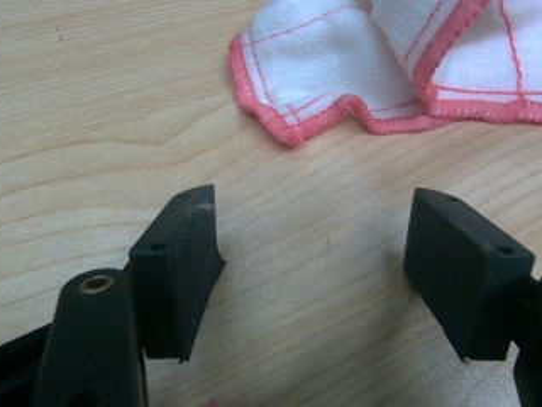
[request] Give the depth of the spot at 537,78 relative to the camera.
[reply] Looks like 13.3 centimeters.
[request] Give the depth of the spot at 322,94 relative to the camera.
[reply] Looks like 13.2 centimeters.
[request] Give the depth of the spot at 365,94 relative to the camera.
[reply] Looks like 13.3 centimeters.
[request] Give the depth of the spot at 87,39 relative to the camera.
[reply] Looks like 15.6 centimeters.
